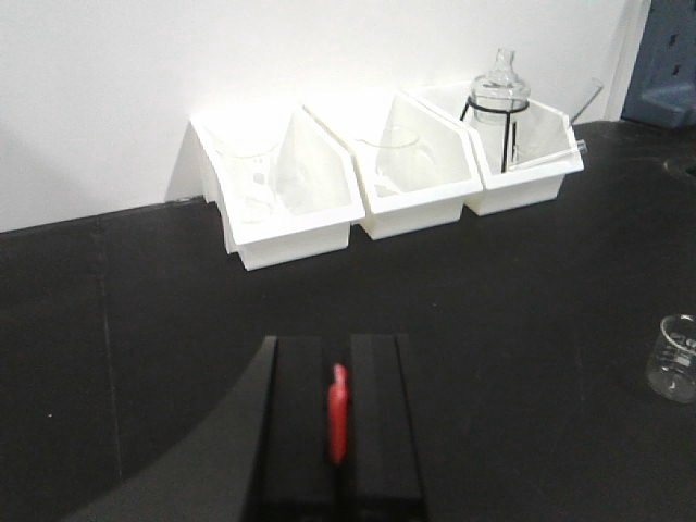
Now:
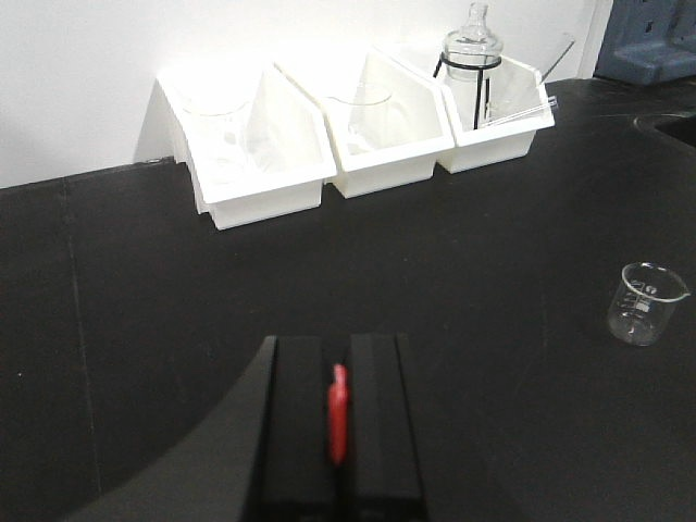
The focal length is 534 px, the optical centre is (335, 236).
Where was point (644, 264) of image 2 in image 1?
[684, 317]
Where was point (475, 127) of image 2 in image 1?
[503, 170]
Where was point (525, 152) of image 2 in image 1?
[554, 196]
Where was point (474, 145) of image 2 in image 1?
[502, 188]
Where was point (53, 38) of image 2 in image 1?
[94, 83]
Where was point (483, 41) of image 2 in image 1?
[510, 86]
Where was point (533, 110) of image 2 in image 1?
[561, 154]
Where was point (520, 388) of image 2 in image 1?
[556, 444]
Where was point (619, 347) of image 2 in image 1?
[660, 403]
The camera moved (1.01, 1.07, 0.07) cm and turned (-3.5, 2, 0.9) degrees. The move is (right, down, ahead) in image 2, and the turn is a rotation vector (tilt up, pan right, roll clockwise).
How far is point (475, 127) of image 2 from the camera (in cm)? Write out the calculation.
In image 1: (503, 170)
Lens distortion: small
With the camera's turn undone = (503, 170) rotated by (3.5, -2, -0.9) degrees = (483, 135)
Parallax in x = 483 - 475 = 8 px, too small to triangulate
Estimated depth ≈ 71.3 cm
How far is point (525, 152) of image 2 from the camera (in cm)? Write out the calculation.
In image 1: (554, 196)
Lens distortion: small
With the camera's turn undone = (554, 196) rotated by (3.5, -2, -0.9) degrees = (533, 160)
Parallax in x = 533 - 525 = 8 px, too small to triangulate
Estimated depth ≈ 75.6 cm
